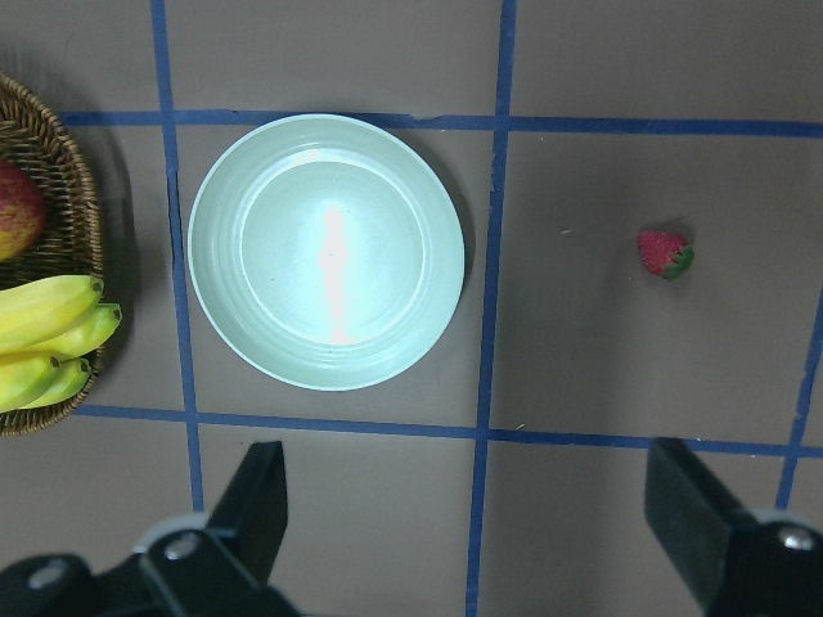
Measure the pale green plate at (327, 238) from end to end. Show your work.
True size ≈ 19.6 cm
Edge pixels: (191, 218), (460, 286)
Size in the image = √((460 − 191)² + (286 − 218)²) = 277 px
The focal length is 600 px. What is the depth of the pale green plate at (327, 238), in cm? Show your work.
Depth = focal length × true size / size in the image = 600 × 19.6 / 277 = 42.5 cm
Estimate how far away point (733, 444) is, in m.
0.463
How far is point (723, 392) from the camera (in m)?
0.453
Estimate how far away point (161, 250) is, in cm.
45.8
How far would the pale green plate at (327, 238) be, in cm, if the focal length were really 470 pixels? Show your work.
Depth = focal length × true size / size in the image = 470 × 19.6 / 277 = 33.3 cm
